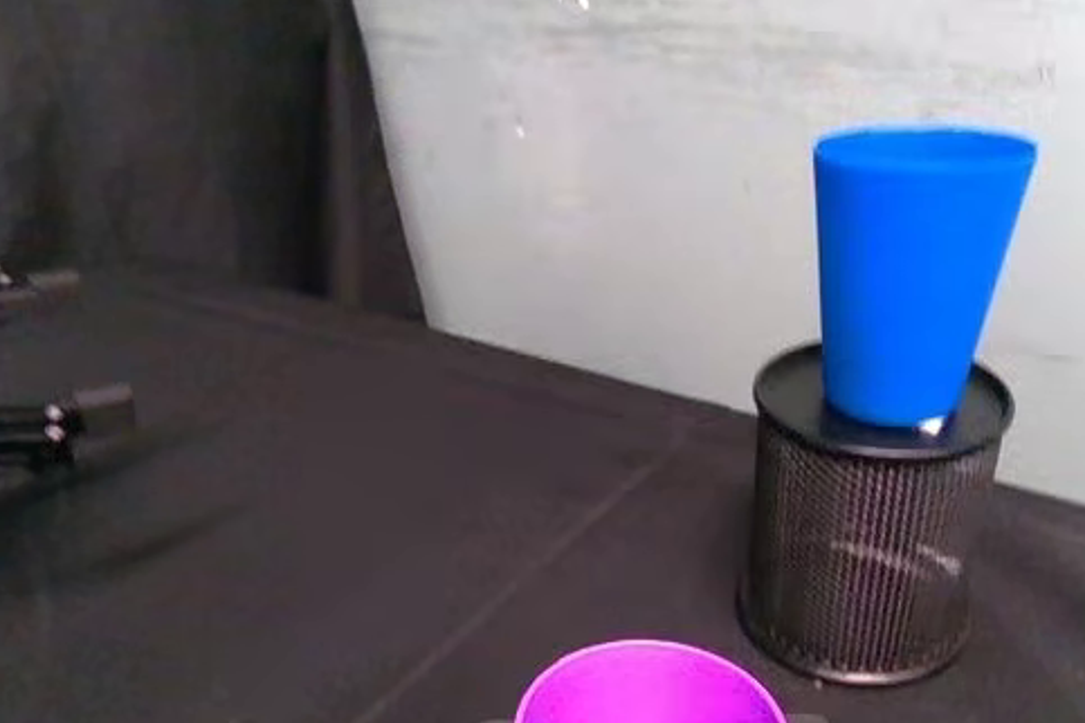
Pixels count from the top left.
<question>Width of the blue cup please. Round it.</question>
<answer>0.05 meters</answer>
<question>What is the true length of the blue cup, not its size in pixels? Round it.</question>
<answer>0.09 meters</answer>
